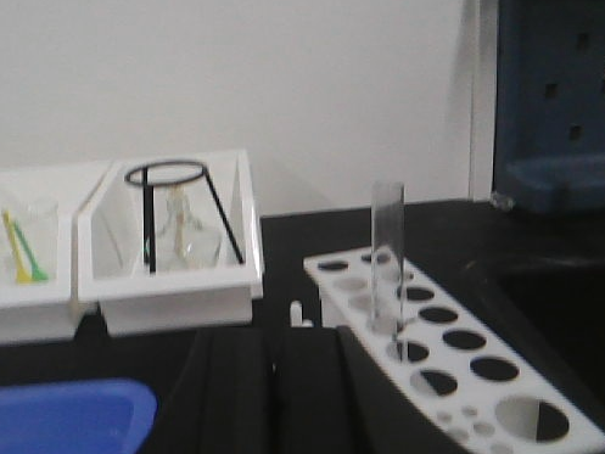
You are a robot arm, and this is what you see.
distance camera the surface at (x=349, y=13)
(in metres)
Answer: 0.715
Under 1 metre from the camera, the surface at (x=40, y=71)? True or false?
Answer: true
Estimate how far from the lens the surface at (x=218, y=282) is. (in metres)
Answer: 0.500
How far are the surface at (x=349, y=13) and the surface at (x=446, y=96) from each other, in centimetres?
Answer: 16.1
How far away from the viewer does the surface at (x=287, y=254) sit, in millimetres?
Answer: 684
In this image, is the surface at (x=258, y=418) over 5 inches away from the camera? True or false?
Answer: false
